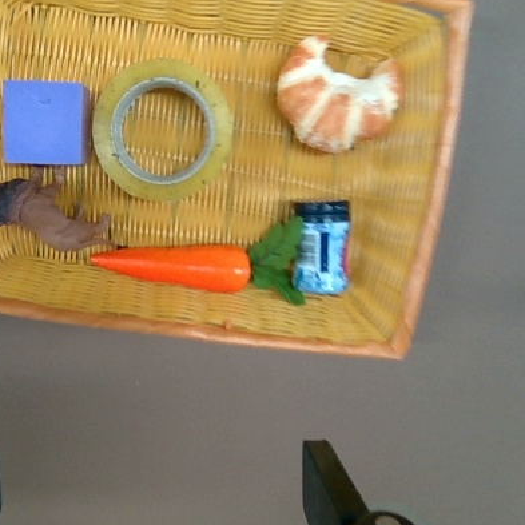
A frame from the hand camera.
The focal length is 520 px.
1. So, the basket near [30, 8] or the purple cube near [44, 112], which would you say is farther from the gripper's fingertips?
basket
2. Horizontal position check: is the basket near [30, 8] right or left of the tape in the image?
left
3. Should the gripper translate right or left in the image frame to increase separation from the carrot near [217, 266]?
left
4. Image-space vertical direction of the basket near [30, 8] relative to the carrot: up or down?
up
5. Looking at the frame, which way is the tape from the carrot, up or down?
up
